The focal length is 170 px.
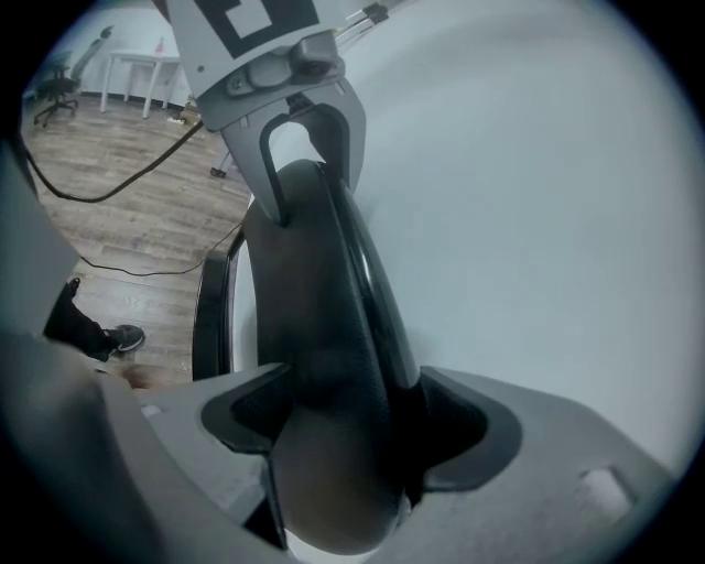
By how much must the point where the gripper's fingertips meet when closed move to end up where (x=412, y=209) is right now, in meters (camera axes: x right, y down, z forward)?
(0.059, -0.118, 0.029)

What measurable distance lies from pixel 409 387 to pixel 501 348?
0.211 feet

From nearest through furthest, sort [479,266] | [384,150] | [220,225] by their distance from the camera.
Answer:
1. [479,266]
2. [384,150]
3. [220,225]

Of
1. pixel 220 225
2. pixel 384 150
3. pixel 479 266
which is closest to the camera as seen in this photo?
pixel 479 266

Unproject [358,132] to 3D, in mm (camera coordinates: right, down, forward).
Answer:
(4, -129, 113)

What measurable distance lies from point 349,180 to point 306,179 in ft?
0.128

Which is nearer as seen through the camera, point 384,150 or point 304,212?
point 304,212

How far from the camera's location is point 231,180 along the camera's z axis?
4.174 ft

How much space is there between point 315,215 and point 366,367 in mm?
112

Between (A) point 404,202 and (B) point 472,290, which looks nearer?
(B) point 472,290

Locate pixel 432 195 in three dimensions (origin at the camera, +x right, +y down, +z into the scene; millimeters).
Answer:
(68, -76, 126)

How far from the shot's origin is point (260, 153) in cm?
8.6

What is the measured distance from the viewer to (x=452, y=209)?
0.114 meters

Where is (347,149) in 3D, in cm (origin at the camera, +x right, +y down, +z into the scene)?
(-0.5, -11.3, 11.8)

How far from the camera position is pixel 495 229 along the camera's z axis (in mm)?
94

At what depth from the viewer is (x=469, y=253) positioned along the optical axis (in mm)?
103

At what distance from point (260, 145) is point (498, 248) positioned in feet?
0.574

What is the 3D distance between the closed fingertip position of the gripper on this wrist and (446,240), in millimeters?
115

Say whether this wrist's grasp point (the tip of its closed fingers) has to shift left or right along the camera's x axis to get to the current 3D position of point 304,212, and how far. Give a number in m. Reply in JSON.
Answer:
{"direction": "left", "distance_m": 0.034}

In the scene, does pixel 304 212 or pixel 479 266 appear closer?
pixel 479 266

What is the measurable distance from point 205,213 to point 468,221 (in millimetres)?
1631

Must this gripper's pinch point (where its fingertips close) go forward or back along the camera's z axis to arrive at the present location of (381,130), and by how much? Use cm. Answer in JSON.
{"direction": "forward", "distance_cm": 7.5}

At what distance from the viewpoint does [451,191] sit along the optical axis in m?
0.116

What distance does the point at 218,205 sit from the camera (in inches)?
43.54

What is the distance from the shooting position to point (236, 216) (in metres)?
1.207

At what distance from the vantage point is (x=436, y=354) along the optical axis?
0.104 metres

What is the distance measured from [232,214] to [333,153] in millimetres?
1552
